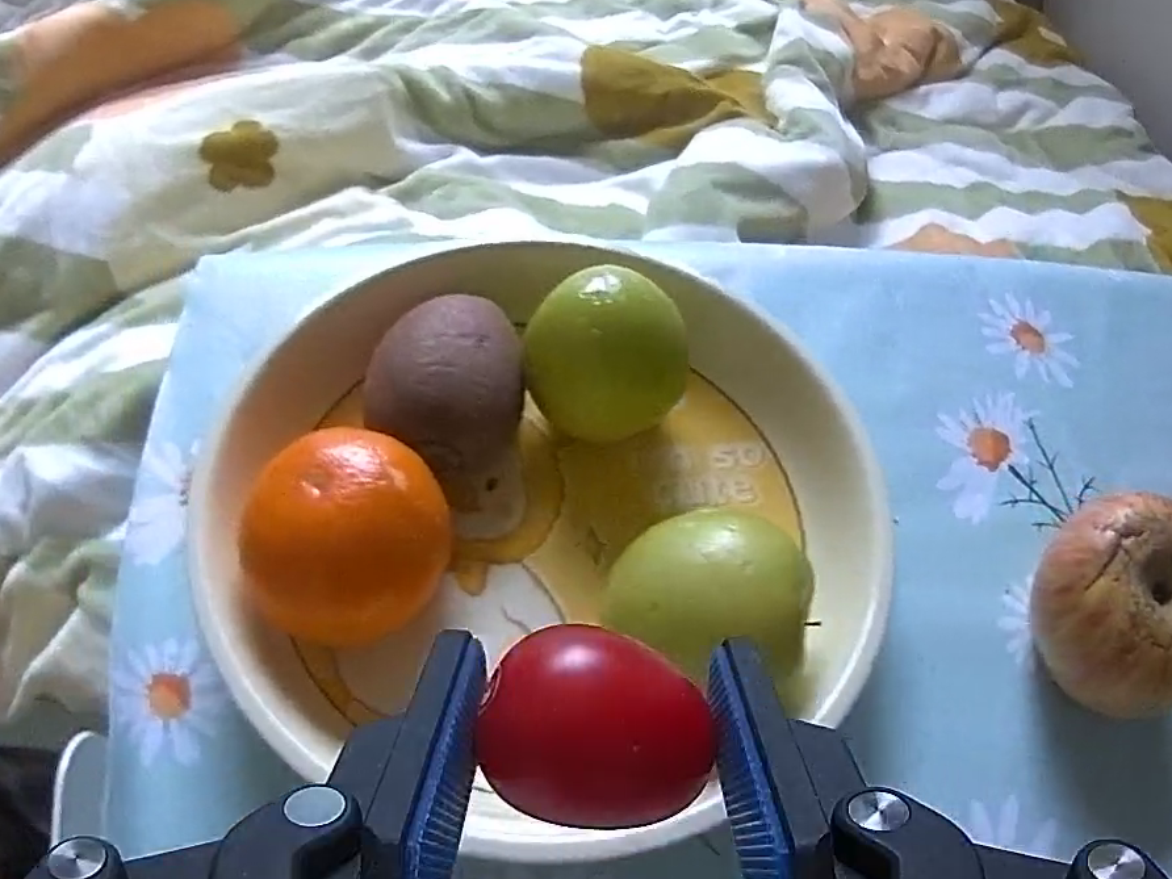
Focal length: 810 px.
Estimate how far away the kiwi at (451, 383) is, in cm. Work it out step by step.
Actual size ≈ 5.2 cm
Opposite edges: (390, 326), (516, 444)
Apparent size = √((516 - 390)² + (444 - 326)²) = 173 px
Depth = focal length × actual size / apparent size = 810 × 5.2 / 173 = 24.3 cm
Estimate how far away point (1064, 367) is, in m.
0.321
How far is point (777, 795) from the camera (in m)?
0.079
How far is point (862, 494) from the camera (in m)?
0.231
